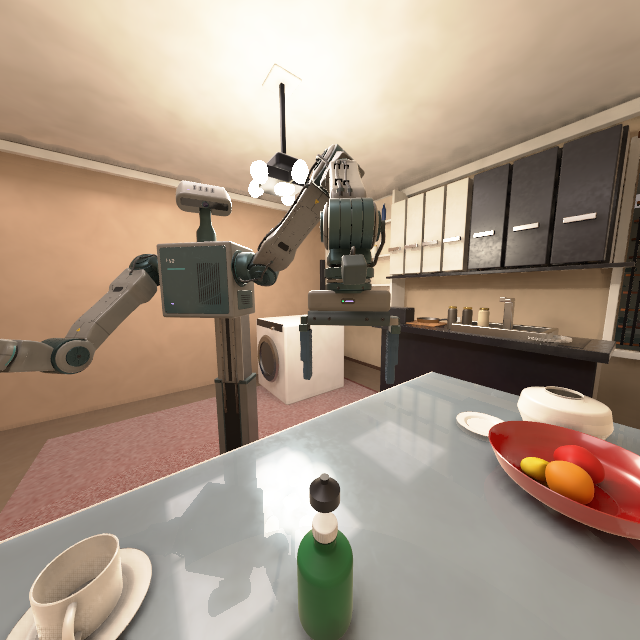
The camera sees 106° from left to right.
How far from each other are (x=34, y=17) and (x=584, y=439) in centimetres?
294.7

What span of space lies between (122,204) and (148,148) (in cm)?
75.6

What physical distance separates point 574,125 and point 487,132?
615mm

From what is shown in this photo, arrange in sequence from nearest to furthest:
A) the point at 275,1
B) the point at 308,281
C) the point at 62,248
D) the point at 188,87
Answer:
the point at 275,1
the point at 188,87
the point at 62,248
the point at 308,281

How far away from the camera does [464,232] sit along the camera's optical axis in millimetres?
2307

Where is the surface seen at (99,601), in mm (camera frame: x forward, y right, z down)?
(367, -340, 434)

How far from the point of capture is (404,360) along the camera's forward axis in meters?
2.67

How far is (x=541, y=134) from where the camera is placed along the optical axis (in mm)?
2130

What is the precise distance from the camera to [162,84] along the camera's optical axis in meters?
1.59

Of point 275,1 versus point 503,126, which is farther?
point 503,126

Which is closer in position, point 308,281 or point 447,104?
point 447,104

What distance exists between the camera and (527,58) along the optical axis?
4.675 feet

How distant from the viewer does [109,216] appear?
8.559 ft

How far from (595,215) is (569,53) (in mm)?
967

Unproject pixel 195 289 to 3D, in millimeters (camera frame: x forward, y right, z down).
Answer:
(854, -447, -109)

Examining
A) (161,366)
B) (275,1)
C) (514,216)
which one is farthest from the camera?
(161,366)

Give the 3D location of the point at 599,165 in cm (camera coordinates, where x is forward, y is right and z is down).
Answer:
(160.9, 189.1, -104.5)

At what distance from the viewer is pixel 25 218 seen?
2.26 meters

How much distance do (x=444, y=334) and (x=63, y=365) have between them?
238.3 cm

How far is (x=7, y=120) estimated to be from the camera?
6.268 ft

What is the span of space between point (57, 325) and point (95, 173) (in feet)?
5.38

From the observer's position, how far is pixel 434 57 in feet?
4.64

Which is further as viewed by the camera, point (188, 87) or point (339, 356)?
point (339, 356)
